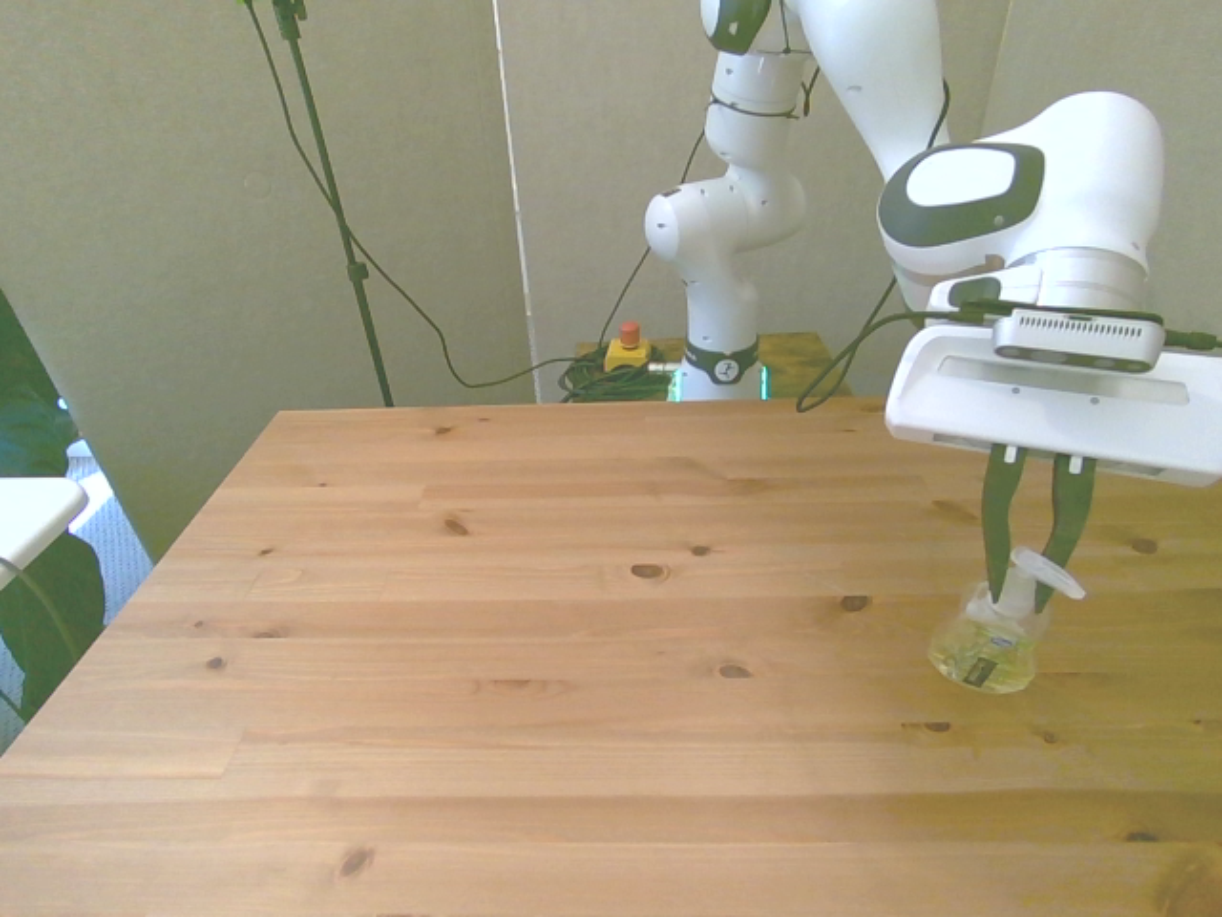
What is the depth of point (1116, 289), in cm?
45.7
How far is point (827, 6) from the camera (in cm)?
61.8
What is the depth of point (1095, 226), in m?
0.471
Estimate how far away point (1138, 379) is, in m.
0.462
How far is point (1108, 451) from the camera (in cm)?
45.5
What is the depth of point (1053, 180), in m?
0.491
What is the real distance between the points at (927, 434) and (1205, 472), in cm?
15.2
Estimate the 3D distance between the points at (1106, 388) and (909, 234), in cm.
16.3
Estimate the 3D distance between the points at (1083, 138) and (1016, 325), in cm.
12.9
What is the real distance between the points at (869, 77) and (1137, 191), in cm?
25.5
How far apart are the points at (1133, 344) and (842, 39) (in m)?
0.343
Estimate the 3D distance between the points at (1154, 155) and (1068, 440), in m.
0.190
